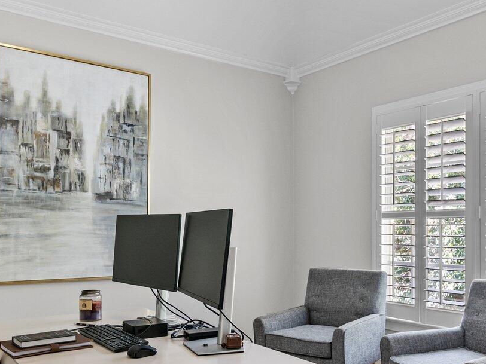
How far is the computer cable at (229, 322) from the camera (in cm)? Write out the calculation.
Edges: (205, 304), (219, 346)
Real span ≈ 14.6 cm
Span in pixels = sqrt((219 - 205)^2 + (346 - 304)^2) = 44 px
Focal length ≈ 510 px
Depth = focal length * real span / span in pixels = 510 * 14.6 / 44 = 169.2 cm
